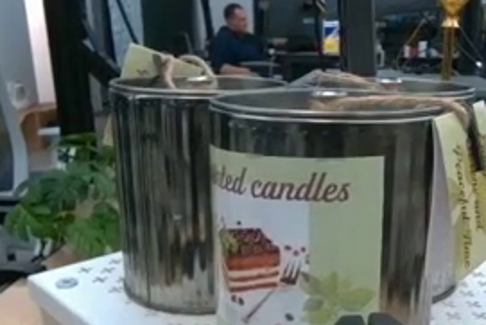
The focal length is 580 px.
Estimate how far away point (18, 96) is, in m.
4.805
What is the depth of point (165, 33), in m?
5.186
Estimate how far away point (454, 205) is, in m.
0.167
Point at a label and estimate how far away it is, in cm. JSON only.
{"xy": [300, 207], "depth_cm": 15.6}
